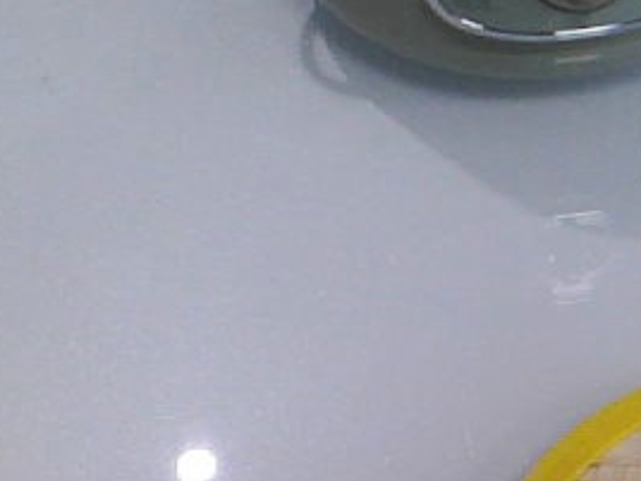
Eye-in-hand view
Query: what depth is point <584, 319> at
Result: 44.7cm, roughly.
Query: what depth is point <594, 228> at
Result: 47.4cm, roughly.
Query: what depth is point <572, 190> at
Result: 48.8cm, roughly.
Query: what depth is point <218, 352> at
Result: 45.7cm, roughly.
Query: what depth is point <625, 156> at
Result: 49.6cm, roughly.
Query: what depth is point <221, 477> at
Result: 42.2cm, roughly.
